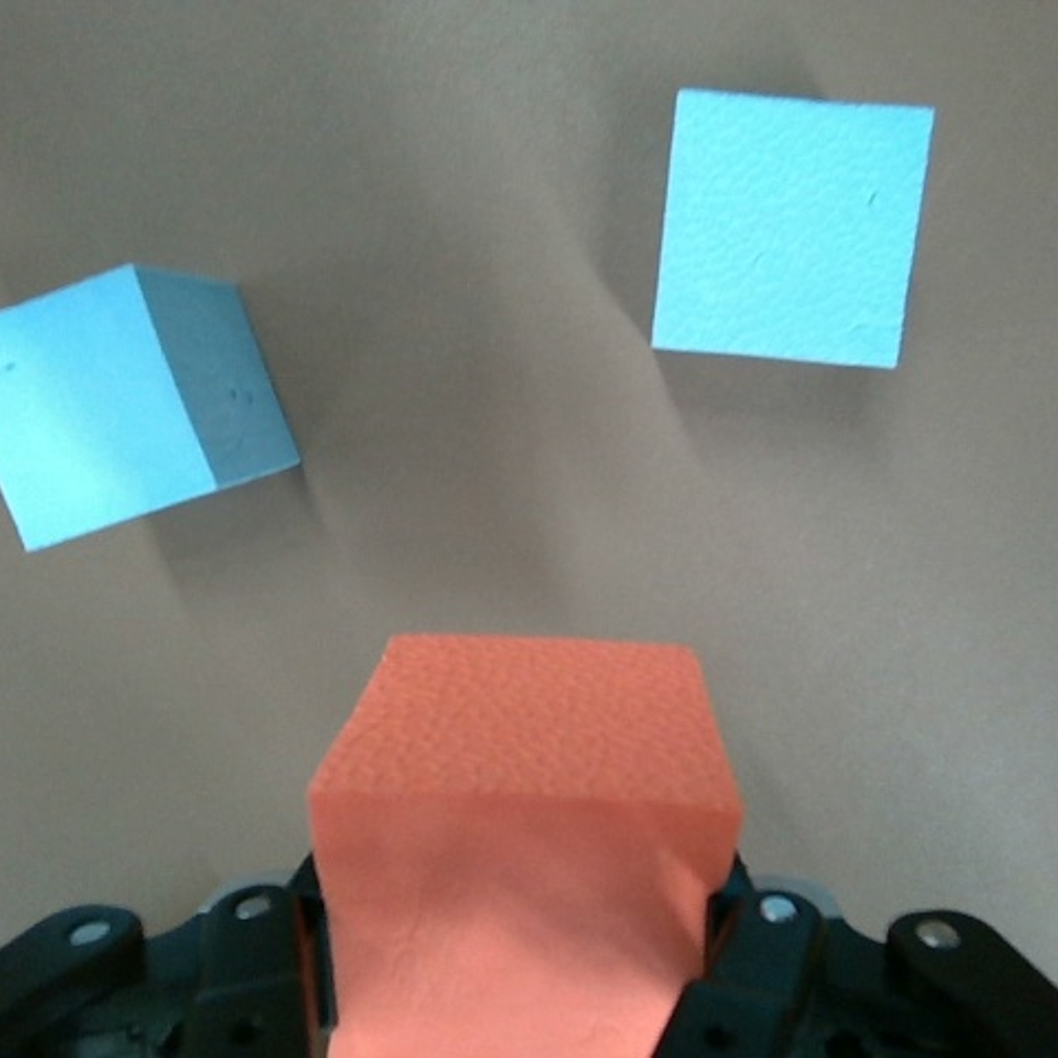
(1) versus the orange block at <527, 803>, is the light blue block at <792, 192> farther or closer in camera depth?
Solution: farther
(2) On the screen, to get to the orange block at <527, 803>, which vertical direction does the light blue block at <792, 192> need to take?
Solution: down
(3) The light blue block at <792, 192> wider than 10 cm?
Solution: No
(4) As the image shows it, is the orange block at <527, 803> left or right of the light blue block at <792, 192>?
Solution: left
